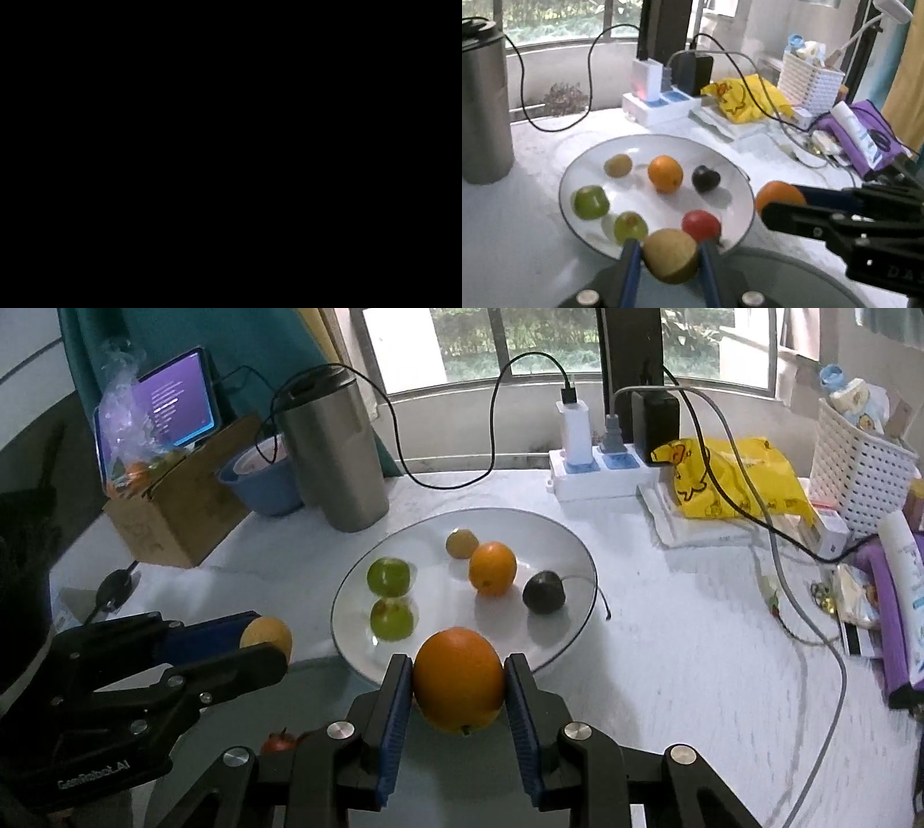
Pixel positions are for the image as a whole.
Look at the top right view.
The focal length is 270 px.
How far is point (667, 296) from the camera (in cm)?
19.0
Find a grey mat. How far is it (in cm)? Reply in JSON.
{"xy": [824, 293], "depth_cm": 19.9}
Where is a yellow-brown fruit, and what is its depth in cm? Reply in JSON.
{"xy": [671, 255], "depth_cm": 11.3}
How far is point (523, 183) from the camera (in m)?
0.261
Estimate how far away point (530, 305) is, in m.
0.166
